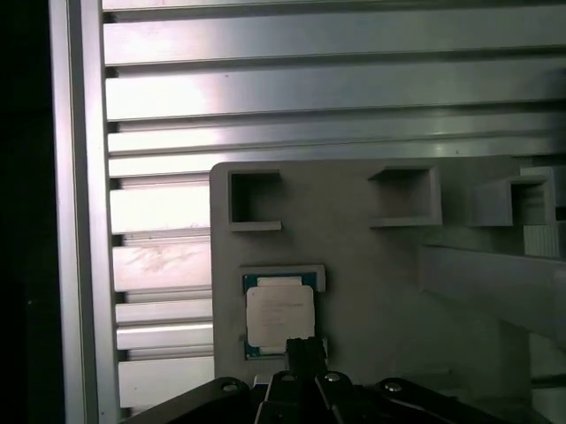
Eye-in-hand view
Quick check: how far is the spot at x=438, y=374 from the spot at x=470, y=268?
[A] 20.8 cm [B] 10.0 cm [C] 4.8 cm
B
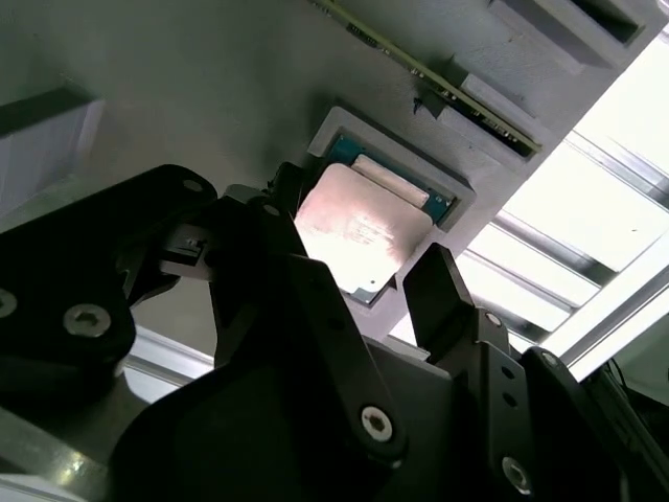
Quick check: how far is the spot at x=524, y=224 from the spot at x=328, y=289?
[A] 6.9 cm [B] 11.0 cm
B
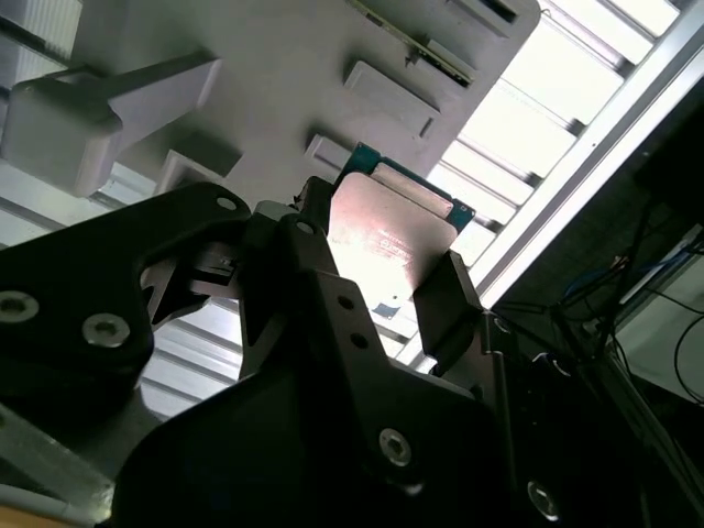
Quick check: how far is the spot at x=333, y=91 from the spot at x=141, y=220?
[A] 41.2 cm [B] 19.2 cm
B
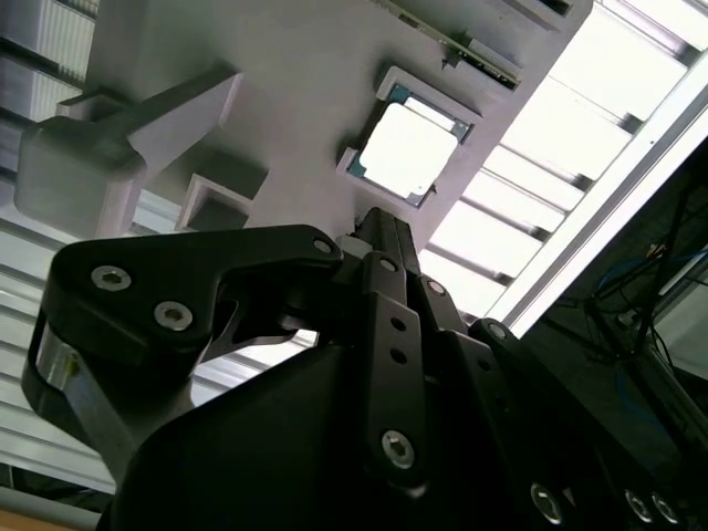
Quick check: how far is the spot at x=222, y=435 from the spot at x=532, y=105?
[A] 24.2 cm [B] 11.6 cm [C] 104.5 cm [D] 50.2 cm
A
